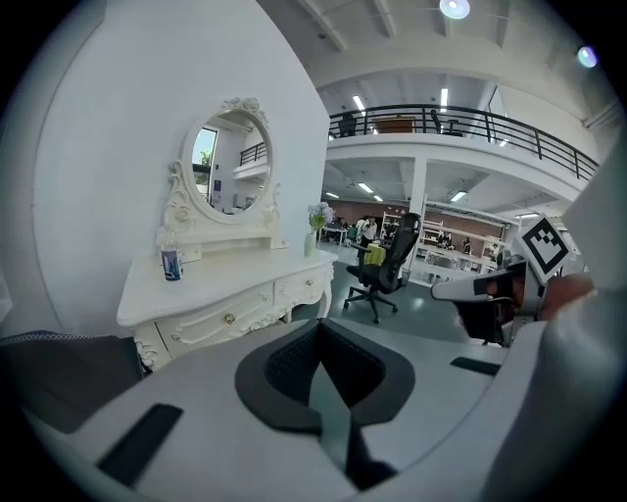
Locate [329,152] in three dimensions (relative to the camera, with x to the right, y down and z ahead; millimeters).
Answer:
(320, -2381, 3294)

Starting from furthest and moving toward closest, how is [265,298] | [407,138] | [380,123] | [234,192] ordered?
[380,123]
[407,138]
[234,192]
[265,298]

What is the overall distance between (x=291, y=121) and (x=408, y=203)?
15.310 feet

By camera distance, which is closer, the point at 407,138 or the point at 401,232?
the point at 401,232

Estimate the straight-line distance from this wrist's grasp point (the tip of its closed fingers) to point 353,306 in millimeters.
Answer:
1758

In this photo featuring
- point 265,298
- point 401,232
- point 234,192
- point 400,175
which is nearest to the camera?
point 265,298

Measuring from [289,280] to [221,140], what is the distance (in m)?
0.803

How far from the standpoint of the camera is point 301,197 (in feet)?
3.882

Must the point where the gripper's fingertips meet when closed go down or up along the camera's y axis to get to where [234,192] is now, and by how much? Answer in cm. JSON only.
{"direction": "up", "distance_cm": 36.3}

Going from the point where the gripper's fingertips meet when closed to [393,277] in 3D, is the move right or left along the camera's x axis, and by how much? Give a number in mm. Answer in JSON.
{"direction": "right", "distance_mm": 768}

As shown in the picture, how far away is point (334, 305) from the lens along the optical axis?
5.461 feet

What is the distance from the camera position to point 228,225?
0.719 meters

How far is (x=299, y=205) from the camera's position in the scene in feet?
3.880

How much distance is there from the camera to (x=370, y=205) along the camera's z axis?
475.2 cm

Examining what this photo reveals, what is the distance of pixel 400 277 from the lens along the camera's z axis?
4.671 ft

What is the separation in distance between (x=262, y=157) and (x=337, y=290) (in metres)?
1.811

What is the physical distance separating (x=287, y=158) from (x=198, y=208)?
687 mm

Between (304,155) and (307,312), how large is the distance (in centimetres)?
148.4

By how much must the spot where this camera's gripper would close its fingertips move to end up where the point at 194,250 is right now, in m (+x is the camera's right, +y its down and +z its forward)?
(-0.525, -0.041, 0.407)

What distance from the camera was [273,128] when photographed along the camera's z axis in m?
0.777

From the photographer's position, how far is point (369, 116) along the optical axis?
104.67 inches

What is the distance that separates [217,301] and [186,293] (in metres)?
0.095

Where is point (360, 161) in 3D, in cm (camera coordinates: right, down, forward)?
(104.1, -208.5, 317.6)

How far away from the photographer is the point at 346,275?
267.2cm

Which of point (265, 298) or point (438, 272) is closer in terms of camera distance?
point (265, 298)

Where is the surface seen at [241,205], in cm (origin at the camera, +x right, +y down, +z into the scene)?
(-44.0, -24.7, 78.7)

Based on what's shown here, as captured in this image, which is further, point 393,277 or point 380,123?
point 380,123
